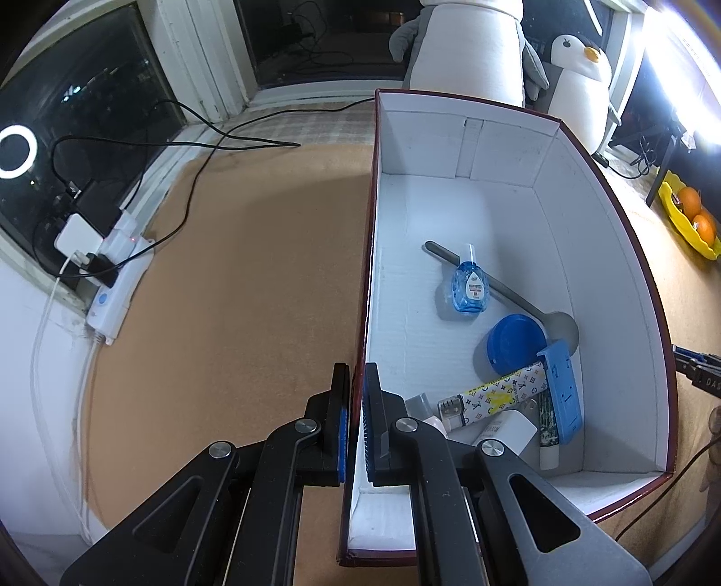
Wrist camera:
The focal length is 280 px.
What distance is the point at 253,96 from the camera at?
1: 85.4 cm
2: 40.5 cm
2
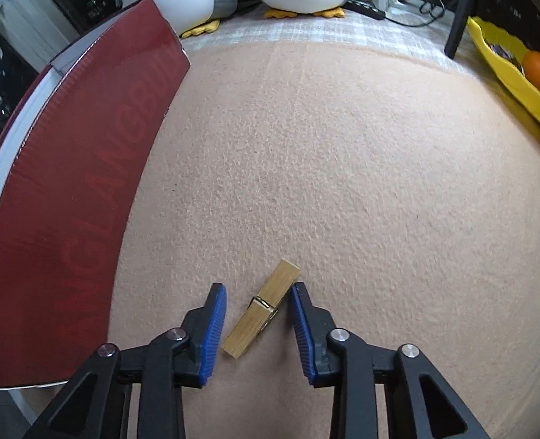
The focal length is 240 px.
What distance is the point at 387,202 from the camera at?
1: 13.4 cm
2: 4.7 cm
3: 9.5 cm
4: 6.7 cm
1
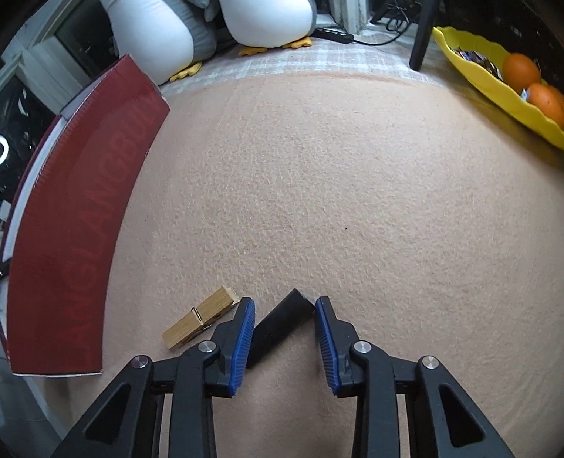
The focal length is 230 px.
What distance is the point at 380,377 from the camera at?
1: 5.5 cm
2: 2.7 cm
3: 11.1 cm
1
